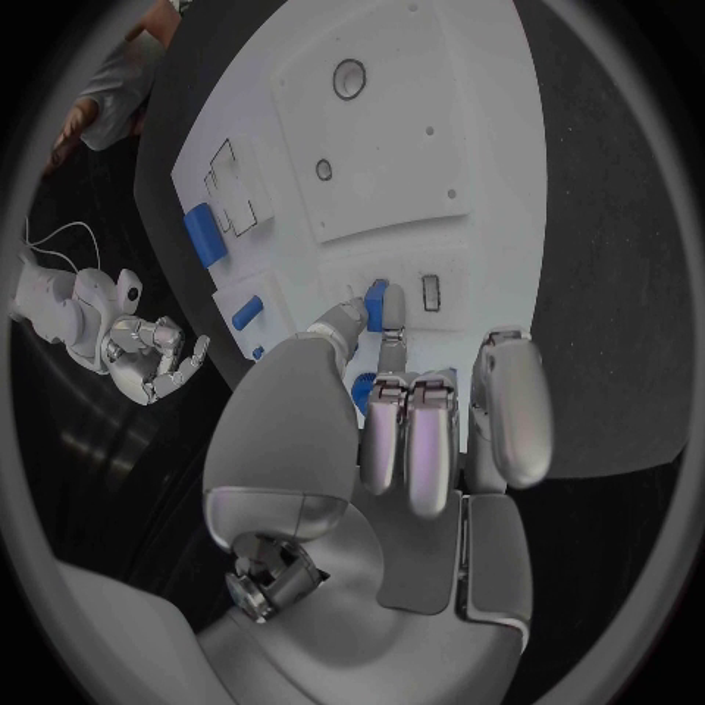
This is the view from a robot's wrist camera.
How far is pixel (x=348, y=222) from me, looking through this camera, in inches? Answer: 5 inches
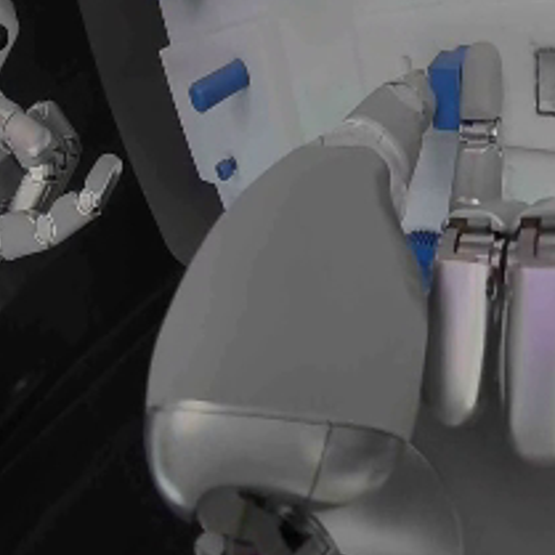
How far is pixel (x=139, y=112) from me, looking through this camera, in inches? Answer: 16 inches
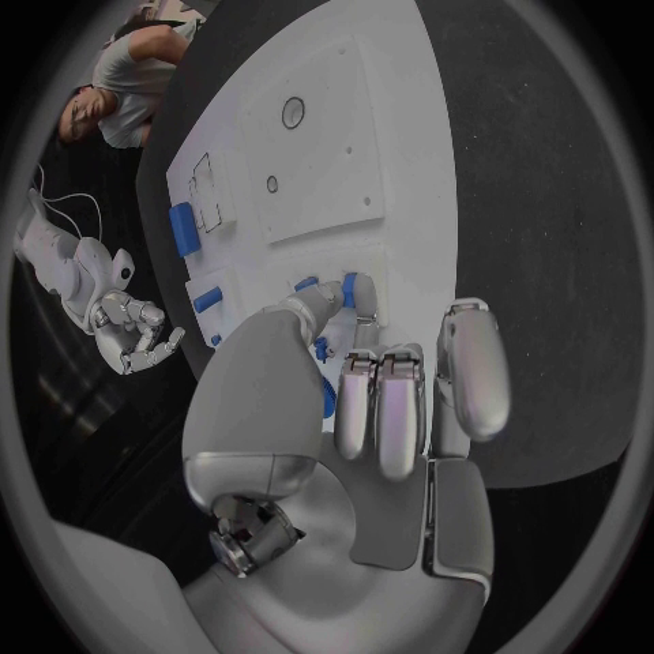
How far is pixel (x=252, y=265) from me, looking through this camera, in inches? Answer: 7 inches
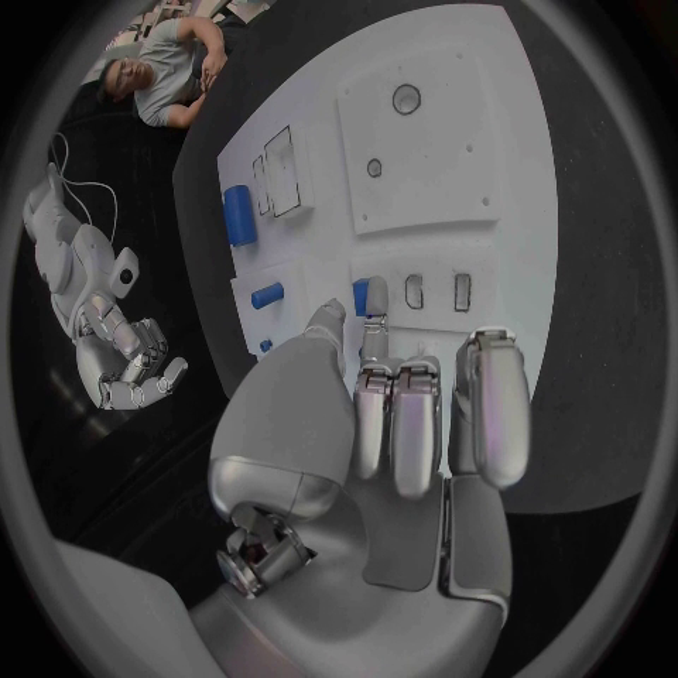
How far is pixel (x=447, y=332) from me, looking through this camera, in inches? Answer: 6 inches
